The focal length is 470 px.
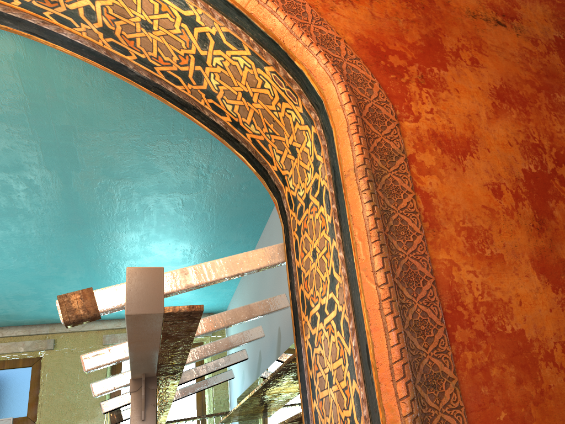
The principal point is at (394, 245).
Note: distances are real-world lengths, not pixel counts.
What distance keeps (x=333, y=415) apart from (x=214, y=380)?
555 centimetres

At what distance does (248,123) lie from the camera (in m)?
3.04

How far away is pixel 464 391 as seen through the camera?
2.01 meters

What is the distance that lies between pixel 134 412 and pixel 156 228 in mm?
2827

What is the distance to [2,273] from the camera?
6.04 meters

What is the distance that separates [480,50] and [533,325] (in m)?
1.89

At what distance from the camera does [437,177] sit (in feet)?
8.12

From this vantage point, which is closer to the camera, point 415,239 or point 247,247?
point 415,239

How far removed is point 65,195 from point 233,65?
3223mm

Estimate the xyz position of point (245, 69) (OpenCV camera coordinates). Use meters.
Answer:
(-0.89, -1.02, 2.72)

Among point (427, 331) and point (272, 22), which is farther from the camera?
point (272, 22)

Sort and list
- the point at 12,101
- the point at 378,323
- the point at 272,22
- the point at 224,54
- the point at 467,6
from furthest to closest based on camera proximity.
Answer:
the point at 12,101 → the point at 467,6 → the point at 224,54 → the point at 272,22 → the point at 378,323

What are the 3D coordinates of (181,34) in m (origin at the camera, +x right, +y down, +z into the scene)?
(-1.27, -1.23, 2.74)

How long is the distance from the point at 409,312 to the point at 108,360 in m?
2.90

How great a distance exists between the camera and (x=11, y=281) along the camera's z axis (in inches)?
248

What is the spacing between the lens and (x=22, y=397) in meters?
7.61

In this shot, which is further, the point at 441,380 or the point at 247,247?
the point at 247,247

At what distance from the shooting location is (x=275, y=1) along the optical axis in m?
2.48

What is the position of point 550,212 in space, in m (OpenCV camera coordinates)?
(0.91, -0.20, 2.76)

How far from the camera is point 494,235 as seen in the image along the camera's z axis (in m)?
2.48

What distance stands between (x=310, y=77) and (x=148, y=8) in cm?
110

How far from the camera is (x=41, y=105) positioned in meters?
3.69

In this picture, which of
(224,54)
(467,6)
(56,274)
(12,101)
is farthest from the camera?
(56,274)
